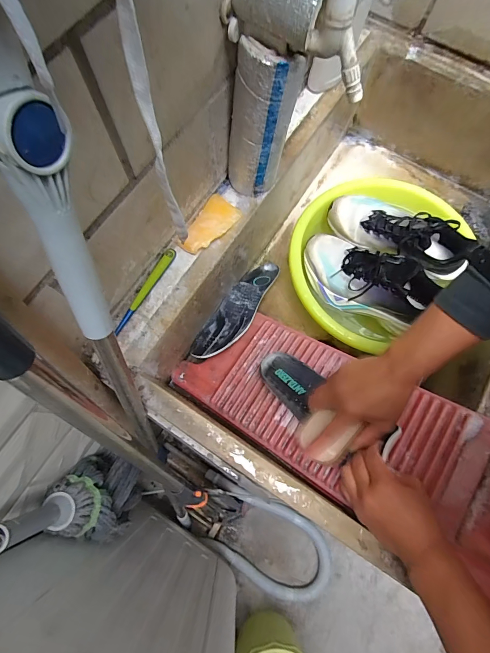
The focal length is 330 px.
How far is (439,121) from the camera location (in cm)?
68.7

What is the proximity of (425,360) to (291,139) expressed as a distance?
420 mm

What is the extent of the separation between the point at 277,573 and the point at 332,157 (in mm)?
1227

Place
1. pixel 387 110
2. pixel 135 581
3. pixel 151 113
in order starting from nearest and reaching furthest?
pixel 151 113, pixel 135 581, pixel 387 110

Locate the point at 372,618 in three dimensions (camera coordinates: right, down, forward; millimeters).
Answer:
(392, 899, 1018)

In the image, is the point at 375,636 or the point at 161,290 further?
the point at 375,636

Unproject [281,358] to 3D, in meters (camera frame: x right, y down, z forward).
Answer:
(0.059, 0.052, 0.534)

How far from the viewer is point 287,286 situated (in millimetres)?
682

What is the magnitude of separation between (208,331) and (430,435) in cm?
38.4

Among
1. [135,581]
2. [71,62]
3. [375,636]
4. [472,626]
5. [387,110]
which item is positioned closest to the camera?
[71,62]

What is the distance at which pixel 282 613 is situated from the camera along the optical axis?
102.0 centimetres

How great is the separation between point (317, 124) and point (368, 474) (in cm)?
55.3

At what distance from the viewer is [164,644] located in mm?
500

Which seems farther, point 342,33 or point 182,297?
point 182,297

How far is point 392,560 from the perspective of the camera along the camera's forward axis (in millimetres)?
387

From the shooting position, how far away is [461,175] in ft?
2.42

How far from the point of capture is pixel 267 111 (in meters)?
0.39

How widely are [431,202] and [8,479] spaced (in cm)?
83.1

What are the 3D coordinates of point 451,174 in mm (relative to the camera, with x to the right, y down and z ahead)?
(469, -345, 751)

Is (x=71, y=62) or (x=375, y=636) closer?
(x=71, y=62)

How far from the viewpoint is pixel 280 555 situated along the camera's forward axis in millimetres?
1086

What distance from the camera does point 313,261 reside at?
59.0cm

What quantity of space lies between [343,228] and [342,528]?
485 millimetres
